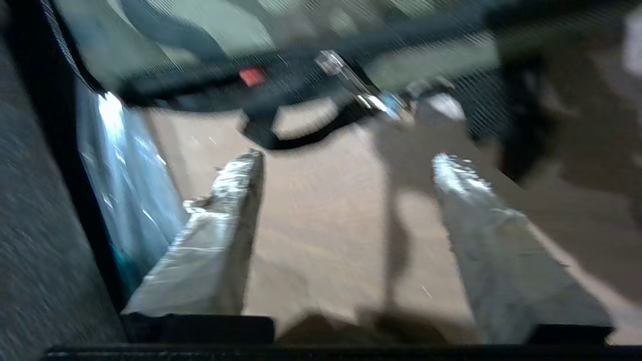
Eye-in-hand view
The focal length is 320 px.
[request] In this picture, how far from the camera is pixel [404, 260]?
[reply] Looks like 0.364 metres.
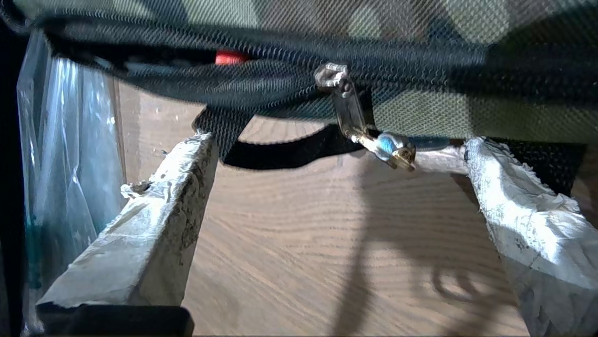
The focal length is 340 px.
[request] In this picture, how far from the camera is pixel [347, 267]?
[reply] Looks like 0.302 metres.
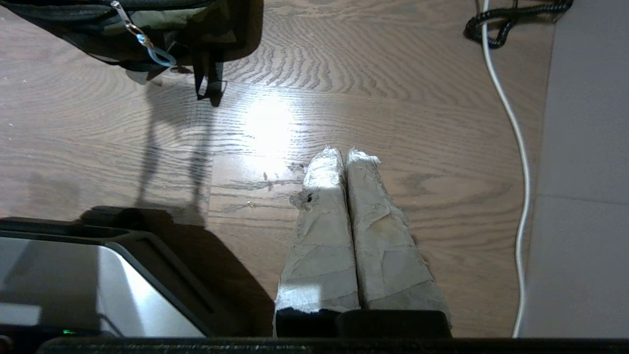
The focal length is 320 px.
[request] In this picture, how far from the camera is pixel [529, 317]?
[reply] Looks like 0.583 metres.
